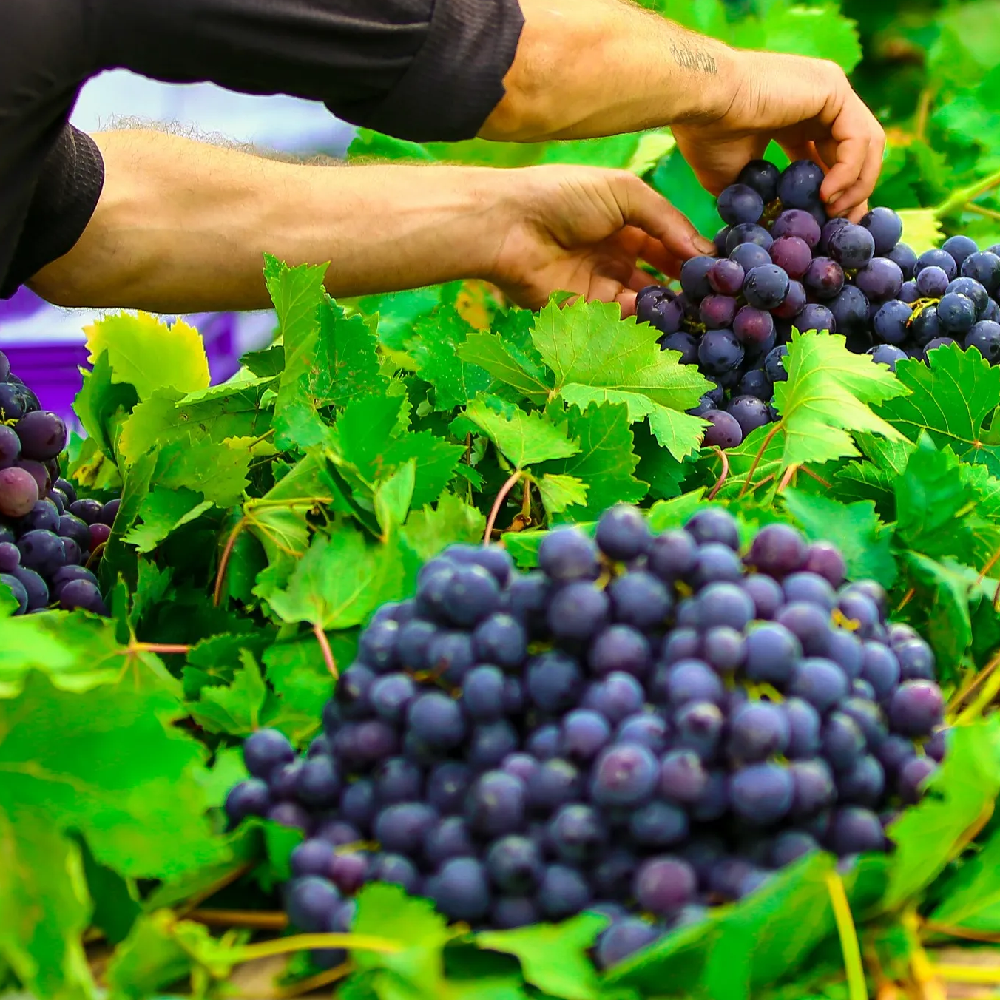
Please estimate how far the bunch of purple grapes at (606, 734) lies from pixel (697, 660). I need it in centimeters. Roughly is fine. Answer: 5 centimetres
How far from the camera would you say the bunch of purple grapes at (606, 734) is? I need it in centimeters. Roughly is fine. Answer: 76 centimetres
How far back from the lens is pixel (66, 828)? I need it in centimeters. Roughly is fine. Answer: 78 centimetres
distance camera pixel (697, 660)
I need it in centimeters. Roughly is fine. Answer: 77 centimetres
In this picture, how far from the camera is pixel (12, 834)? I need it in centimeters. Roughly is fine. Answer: 76 centimetres
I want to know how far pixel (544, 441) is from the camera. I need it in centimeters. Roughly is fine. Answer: 104 centimetres
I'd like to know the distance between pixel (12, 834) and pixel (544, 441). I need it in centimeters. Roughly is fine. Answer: 39 centimetres
